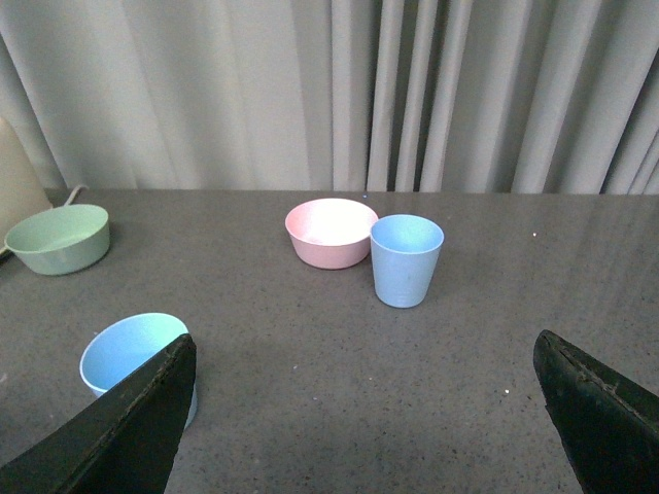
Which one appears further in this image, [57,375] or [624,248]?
[624,248]

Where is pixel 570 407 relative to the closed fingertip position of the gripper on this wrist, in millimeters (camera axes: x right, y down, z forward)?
(43, 10, -14)

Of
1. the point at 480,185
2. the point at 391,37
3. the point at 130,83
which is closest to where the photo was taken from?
the point at 391,37

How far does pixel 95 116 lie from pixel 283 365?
1.848ft

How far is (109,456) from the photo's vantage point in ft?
0.215

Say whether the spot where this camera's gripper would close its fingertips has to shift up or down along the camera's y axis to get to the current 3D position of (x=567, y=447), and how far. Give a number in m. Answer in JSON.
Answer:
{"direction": "down", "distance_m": 0.020}

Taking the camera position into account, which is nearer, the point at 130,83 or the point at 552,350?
the point at 552,350

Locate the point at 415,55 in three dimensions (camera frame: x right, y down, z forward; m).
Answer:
(0.120, -0.276, 0.572)

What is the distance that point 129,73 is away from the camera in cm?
62.0

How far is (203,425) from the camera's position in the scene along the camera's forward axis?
0.338 m

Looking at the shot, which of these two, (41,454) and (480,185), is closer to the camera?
(41,454)

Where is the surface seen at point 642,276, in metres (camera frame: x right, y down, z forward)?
(0.385, 0.030, 0.501)

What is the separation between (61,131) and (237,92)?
0.322m

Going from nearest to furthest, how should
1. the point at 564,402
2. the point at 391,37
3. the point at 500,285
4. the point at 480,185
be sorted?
1. the point at 564,402
2. the point at 500,285
3. the point at 391,37
4. the point at 480,185

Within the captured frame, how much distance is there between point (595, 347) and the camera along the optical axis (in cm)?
40.4

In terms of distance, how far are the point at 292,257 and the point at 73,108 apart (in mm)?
468

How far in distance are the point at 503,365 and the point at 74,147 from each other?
0.753 meters

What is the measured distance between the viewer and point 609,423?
7.6 cm

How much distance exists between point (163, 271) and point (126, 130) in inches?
11.89

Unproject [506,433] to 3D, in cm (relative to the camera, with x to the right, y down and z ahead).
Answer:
(14.2, 14.7, 32.8)

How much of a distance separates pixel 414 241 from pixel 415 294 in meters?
0.065

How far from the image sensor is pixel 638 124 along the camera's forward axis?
2.003 feet

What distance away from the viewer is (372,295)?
0.475 metres

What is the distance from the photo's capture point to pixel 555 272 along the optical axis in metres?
0.509

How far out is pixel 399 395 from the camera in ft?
1.182

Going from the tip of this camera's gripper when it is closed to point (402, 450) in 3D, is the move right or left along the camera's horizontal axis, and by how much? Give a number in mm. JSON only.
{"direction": "right", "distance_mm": 49}

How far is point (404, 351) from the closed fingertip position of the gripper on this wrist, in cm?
32.0
